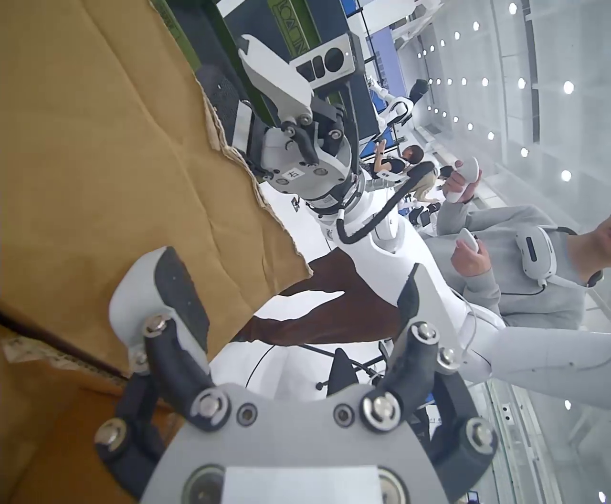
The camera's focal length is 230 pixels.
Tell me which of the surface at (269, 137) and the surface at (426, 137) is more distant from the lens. The surface at (426, 137)
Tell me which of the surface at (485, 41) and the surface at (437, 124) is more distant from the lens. The surface at (437, 124)
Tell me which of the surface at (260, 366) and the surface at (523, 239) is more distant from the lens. The surface at (260, 366)
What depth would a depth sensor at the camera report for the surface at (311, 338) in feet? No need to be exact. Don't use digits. Three feet
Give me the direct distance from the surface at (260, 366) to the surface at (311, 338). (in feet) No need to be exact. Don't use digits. Two feet
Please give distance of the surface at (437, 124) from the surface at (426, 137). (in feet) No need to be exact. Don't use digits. Two feet
